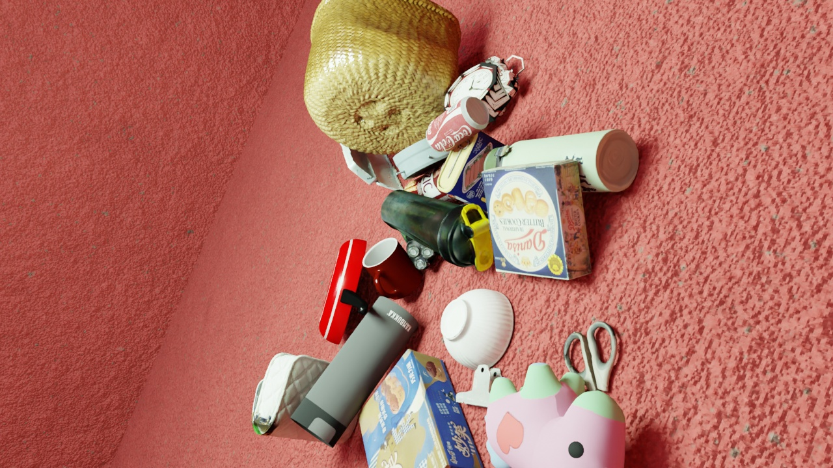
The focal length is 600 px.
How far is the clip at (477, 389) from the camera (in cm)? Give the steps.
Edges: (486, 364), (468, 404)
Actual size: about 5.9 cm
Apparent size = sqrt((486 - 468)^2 + (404 - 364)^2) = 44 px
Depth = focal length * actual size / apparent size = 600 * 5.9 / 44 = 80.5 cm
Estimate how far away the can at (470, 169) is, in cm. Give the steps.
Edges: (482, 132), (460, 200)
Actual size: about 11.3 cm
Apparent size = sqrt((482 - 460)^2 + (200 - 132)^2) = 71 px
Depth = focal length * actual size / apparent size = 600 * 11.3 / 71 = 95.5 cm
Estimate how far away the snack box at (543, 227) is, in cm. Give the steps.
Edges: (538, 163), (553, 279)
Actual size: about 15.1 cm
Apparent size = sqrt((553 - 538)^2 + (279 - 163)^2) = 117 px
Depth = focal length * actual size / apparent size = 600 * 15.1 / 117 = 77.4 cm
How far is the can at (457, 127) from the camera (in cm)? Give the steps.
Edges: (427, 143), (486, 106)
Actual size: about 10.3 cm
Apparent size = sqrt((486 - 427)^2 + (143 - 106)^2) = 70 px
Depth = focal length * actual size / apparent size = 600 * 10.3 / 70 = 88.3 cm
